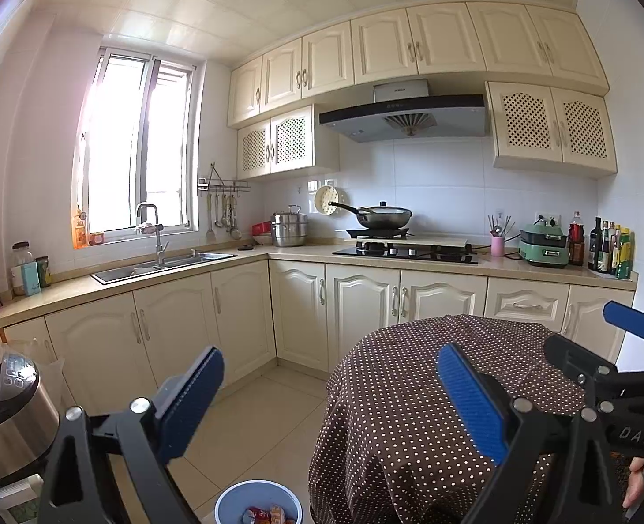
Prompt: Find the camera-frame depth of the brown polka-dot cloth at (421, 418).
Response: 33 cm

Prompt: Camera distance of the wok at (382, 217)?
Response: 144 cm

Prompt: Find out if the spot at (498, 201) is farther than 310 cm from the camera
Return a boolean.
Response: false

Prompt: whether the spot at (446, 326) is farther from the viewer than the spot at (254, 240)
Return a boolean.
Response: false

